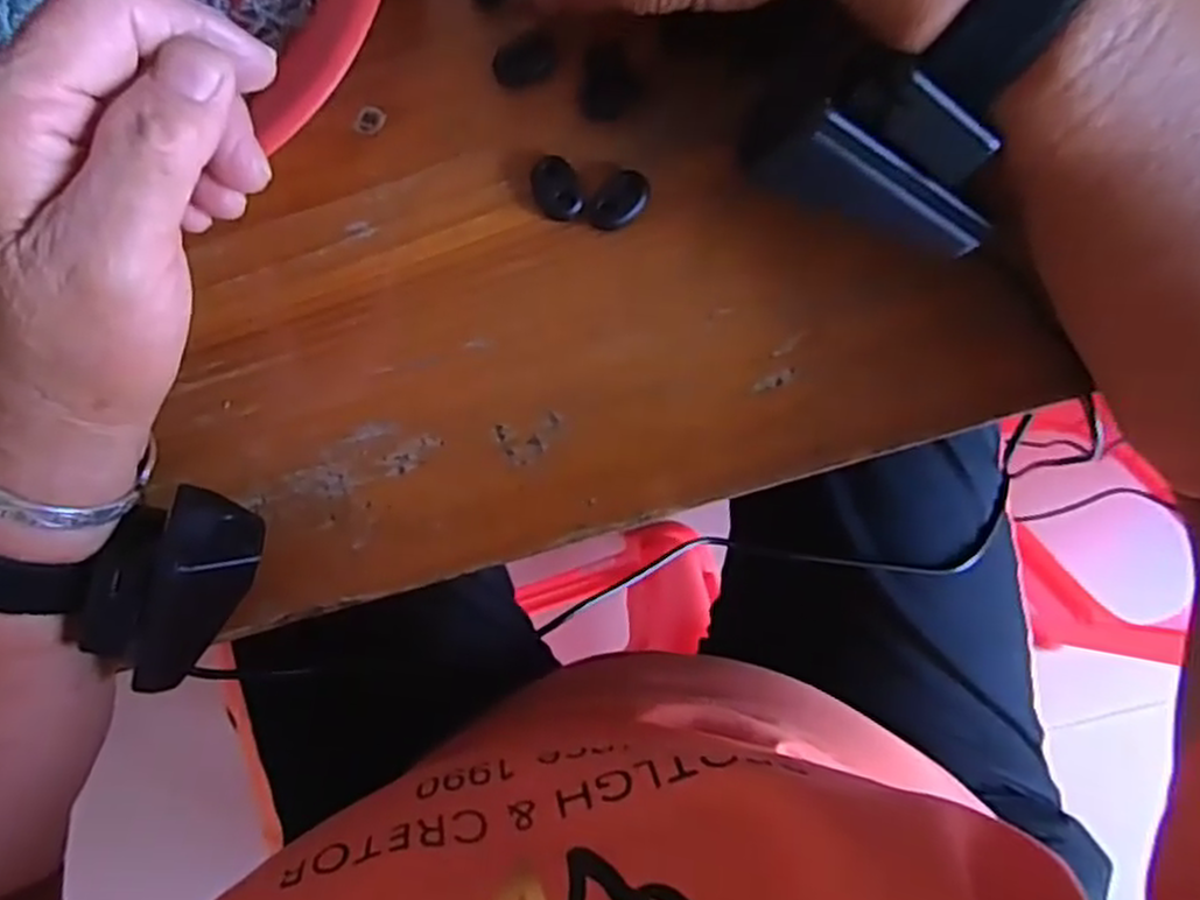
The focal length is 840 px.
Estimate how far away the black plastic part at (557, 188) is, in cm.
28.5
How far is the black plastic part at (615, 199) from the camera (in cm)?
28.3
